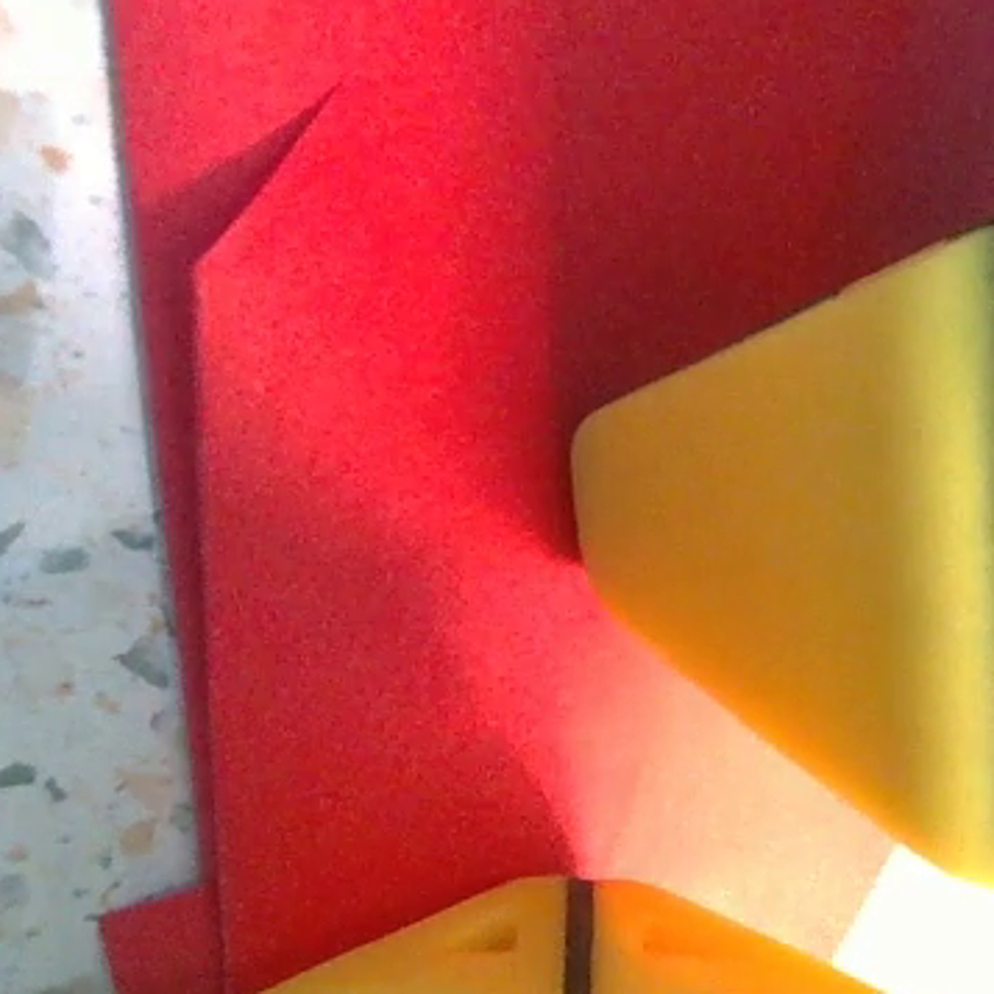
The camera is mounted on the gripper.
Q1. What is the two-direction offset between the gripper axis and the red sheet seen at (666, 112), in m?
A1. Right: 0.006 meters / up: 0.064 meters.

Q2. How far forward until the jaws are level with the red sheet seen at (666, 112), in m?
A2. ~0.021 meters.

